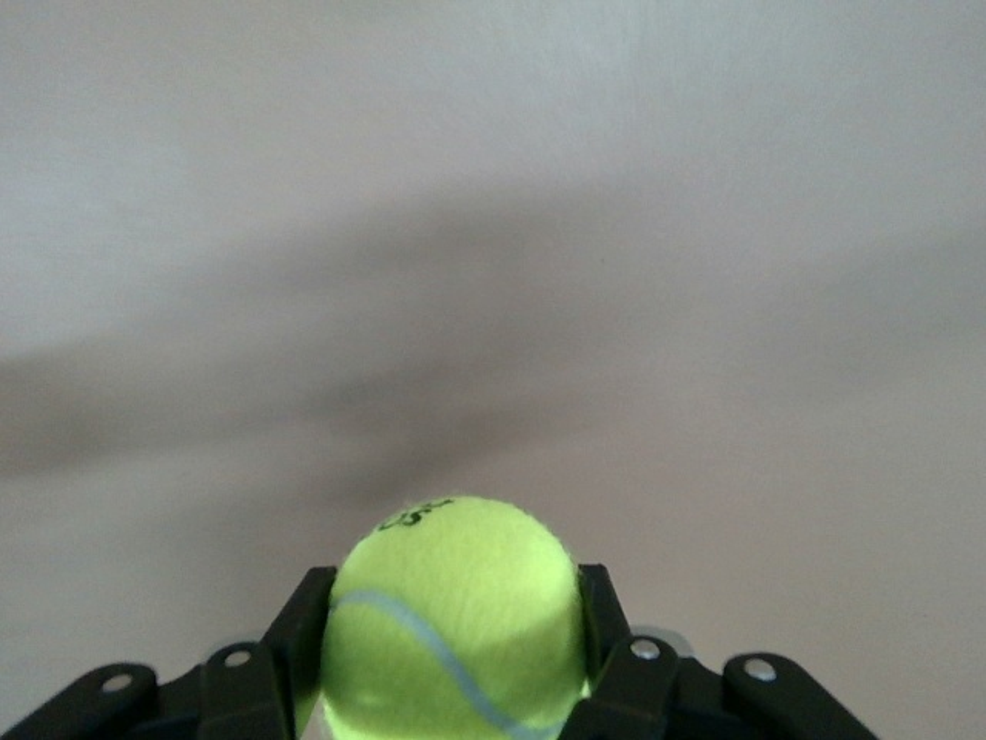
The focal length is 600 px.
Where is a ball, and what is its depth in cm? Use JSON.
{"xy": [453, 640], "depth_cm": 12.3}
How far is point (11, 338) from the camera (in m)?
0.342
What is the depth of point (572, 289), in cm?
31.2
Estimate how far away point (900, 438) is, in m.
0.334
